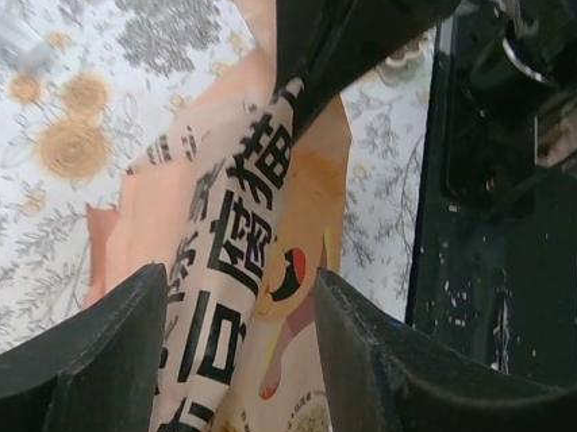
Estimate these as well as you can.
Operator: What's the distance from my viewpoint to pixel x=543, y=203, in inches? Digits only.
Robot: 16.1
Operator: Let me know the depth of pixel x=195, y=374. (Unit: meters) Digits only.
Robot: 0.142
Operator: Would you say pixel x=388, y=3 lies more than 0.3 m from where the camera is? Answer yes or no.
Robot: no
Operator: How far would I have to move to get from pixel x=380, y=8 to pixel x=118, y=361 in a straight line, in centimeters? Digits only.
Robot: 10.8
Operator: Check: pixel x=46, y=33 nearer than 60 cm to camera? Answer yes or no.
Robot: yes
